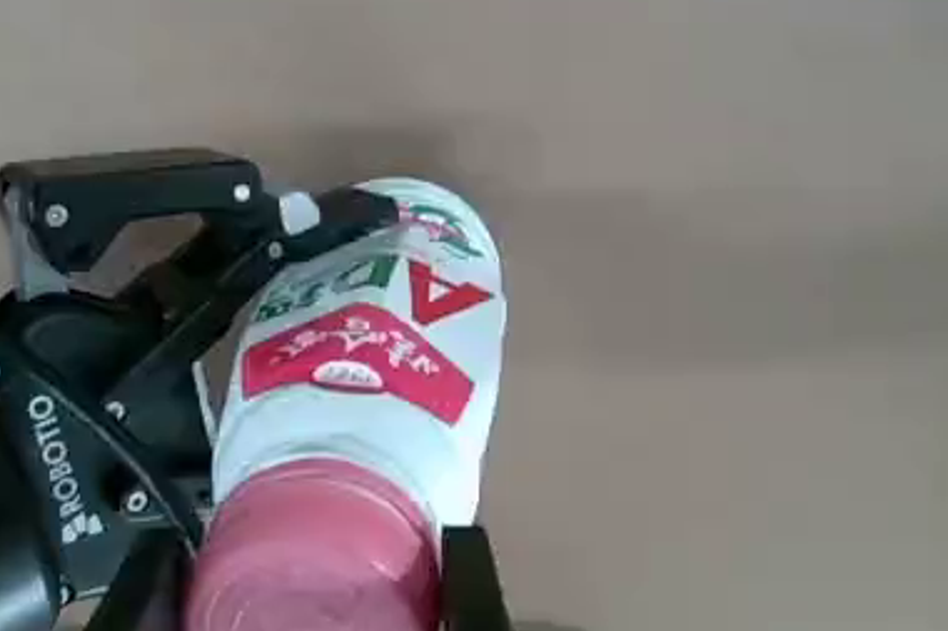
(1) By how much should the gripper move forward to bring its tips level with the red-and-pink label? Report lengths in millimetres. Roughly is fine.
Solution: That'd be 36 millimetres.
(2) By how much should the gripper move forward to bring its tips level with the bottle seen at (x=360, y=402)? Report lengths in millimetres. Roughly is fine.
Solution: That'd be 22 millimetres.
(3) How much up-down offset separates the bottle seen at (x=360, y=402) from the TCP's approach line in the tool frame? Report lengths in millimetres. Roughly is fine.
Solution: Target offset 20 millimetres up.
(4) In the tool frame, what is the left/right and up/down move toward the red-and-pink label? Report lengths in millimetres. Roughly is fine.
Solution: Roughly 6 millimetres right and 27 millimetres up.
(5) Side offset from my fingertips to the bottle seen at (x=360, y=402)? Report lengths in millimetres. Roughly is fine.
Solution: My estimate is 6 millimetres right.
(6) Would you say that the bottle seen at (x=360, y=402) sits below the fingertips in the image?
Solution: No.
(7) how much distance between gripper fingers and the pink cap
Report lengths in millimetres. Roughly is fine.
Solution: 13 millimetres in a straight line.
